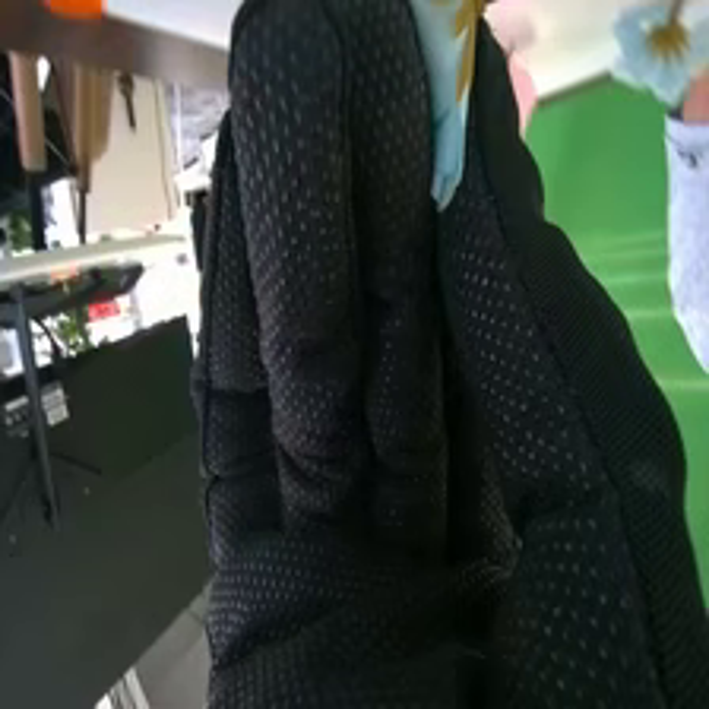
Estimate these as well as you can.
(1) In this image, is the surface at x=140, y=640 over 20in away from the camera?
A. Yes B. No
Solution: A
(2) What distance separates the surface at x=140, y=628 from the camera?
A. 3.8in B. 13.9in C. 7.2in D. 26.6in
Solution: D
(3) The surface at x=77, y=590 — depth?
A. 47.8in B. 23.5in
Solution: B
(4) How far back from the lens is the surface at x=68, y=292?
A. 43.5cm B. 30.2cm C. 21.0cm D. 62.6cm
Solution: D
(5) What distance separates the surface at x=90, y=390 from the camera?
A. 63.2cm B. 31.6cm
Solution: A
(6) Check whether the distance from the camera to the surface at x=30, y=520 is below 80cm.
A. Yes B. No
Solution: A
